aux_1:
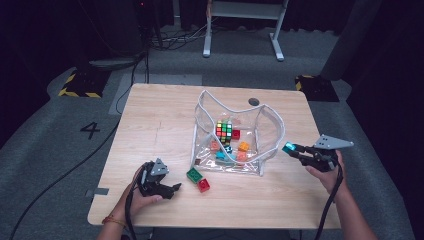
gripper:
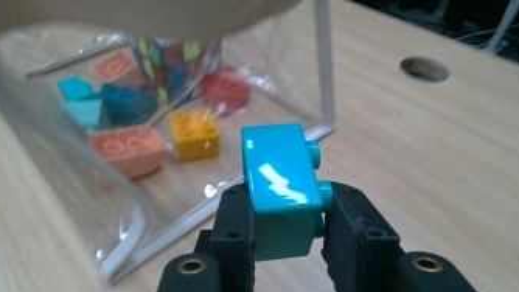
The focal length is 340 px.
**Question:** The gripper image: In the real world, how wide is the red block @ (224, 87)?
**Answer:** Approximately 1.5 in.

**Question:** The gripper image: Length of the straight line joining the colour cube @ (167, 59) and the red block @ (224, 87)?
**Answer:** Approximately 2.0 in.

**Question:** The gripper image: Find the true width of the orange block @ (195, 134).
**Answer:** Approximately 1.2 in.

